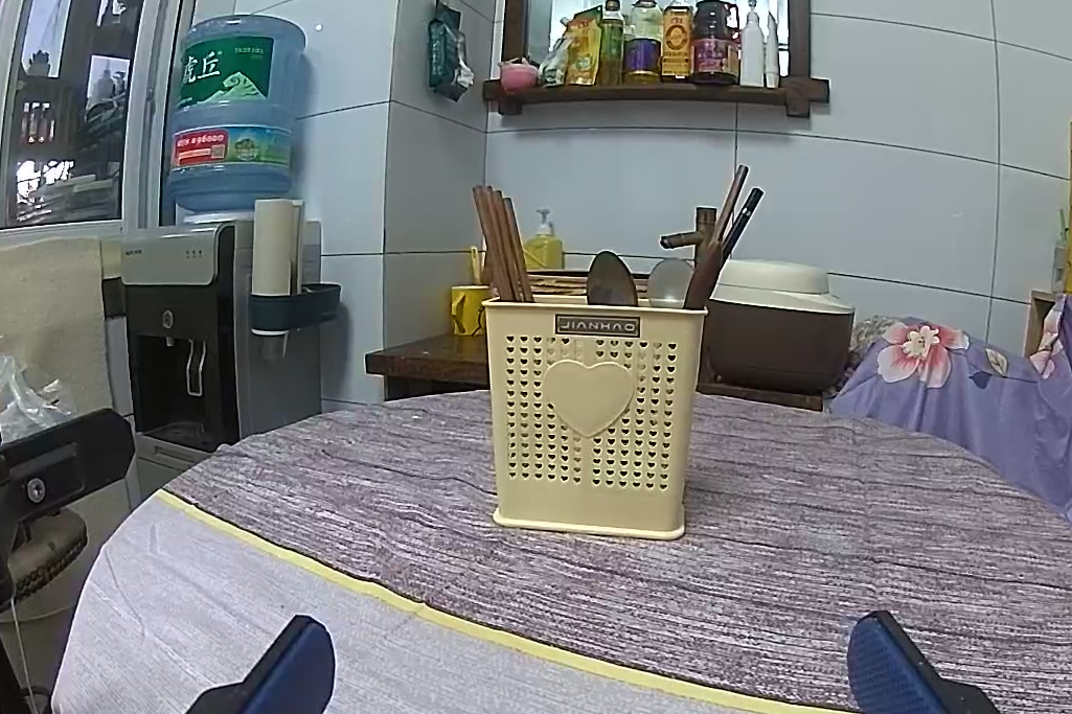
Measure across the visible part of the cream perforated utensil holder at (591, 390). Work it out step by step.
Actual size ≈ 13.0 cm
Opposite edges: (492, 406), (690, 426)
Size in pixels = √((690 − 492)² + (426 − 406)²) = 199 px
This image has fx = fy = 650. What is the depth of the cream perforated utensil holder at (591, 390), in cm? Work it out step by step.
Distance = focal length × actual size ÷ size in pixels = 650 × 13.0 ÷ 199 = 42.5 cm
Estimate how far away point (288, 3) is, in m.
1.053
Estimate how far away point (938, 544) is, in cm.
41.5
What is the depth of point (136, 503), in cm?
111.9
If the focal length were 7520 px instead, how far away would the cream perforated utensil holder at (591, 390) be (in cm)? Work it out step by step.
Distance = focal length × actual size ÷ size in pixels = 7520 × 13.0 ÷ 199 = 491.3 cm
